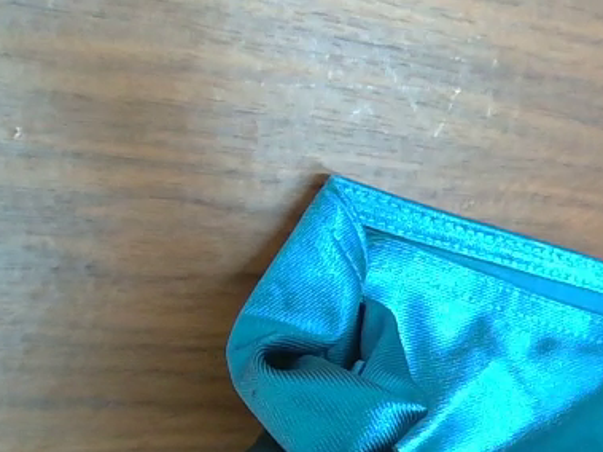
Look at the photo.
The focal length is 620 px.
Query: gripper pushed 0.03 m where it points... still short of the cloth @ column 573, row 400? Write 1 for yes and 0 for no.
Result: 0
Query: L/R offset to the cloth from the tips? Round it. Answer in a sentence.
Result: For the fingers to line up with the cloth, the hand should shift 0.07 m to the right.
